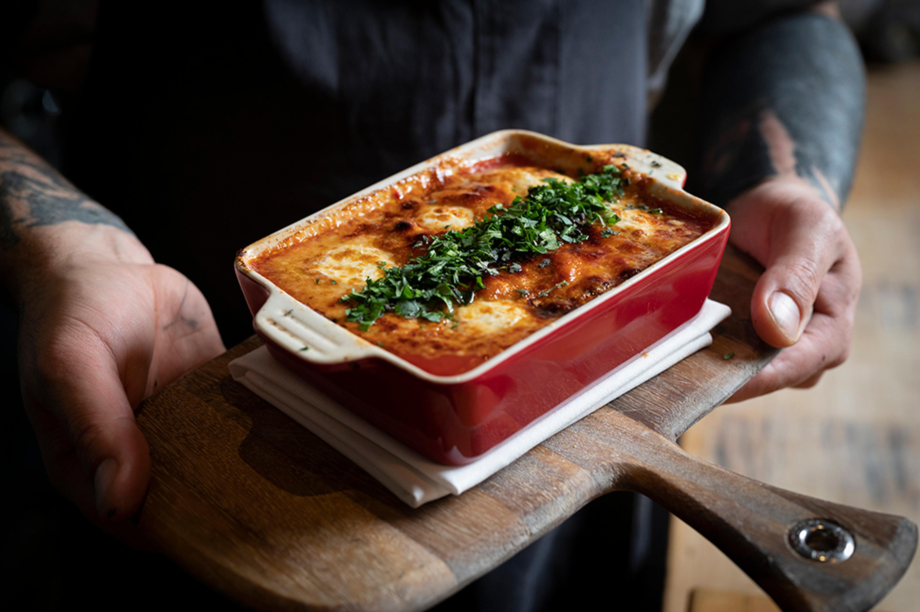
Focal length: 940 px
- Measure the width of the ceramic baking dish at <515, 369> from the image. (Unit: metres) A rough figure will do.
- I'd say 0.12 metres.
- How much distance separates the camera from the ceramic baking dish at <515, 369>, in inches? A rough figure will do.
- Around 15 inches.
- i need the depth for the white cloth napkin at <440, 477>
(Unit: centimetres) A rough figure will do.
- The camera is 37 centimetres from the white cloth napkin at <440, 477>.
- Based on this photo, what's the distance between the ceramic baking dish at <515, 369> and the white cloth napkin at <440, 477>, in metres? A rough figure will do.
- approx 0.05 metres
